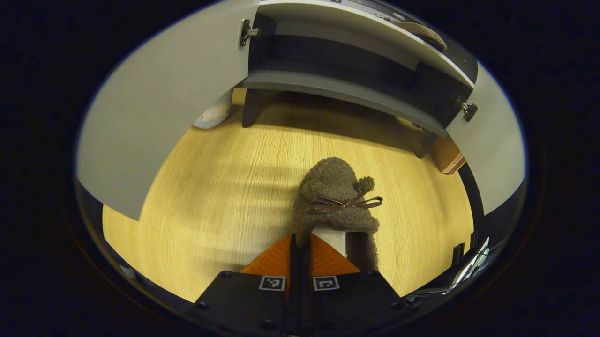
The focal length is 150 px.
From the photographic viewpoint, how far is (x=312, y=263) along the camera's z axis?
0.088 metres

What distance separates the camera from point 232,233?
0.583 feet

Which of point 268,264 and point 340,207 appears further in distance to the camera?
point 340,207

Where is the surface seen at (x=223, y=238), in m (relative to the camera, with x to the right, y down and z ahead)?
(-0.107, 0.107, 0.170)

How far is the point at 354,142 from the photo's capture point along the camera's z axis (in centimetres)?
31.7

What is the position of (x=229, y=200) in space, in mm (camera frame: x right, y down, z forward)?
(-105, 50, 204)

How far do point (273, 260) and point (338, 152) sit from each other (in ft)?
0.823

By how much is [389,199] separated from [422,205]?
118 mm

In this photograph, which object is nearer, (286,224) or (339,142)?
(286,224)

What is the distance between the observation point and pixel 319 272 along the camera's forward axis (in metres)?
0.075

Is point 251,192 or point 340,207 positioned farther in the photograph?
point 251,192

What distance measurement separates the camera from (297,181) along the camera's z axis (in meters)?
0.239

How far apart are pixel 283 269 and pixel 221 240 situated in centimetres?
13.9

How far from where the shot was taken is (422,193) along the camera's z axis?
0.280 m

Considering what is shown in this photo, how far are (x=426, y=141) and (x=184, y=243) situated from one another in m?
0.606

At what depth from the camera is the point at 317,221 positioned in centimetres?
13.6

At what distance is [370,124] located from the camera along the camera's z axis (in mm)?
376

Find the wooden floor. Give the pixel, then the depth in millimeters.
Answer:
(225, 196), 206 millimeters
